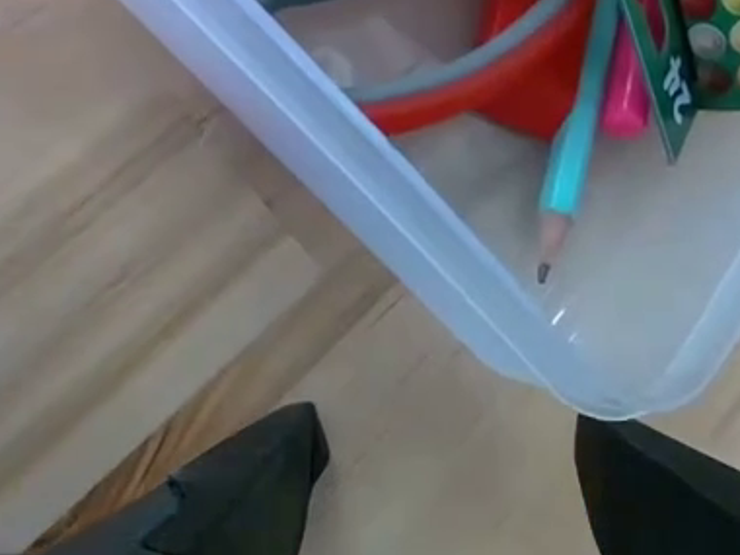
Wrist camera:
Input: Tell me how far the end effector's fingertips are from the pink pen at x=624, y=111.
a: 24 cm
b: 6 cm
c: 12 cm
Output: b
